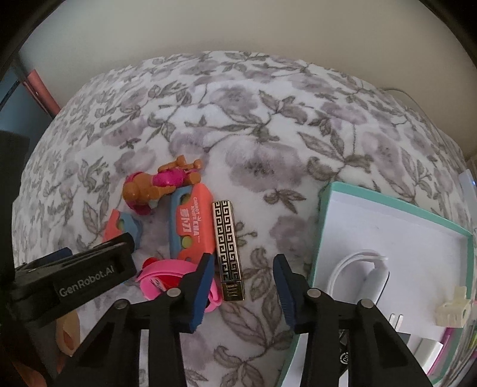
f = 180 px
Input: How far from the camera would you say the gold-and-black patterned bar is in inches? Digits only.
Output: 5.4
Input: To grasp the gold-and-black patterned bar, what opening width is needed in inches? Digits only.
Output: 0.6
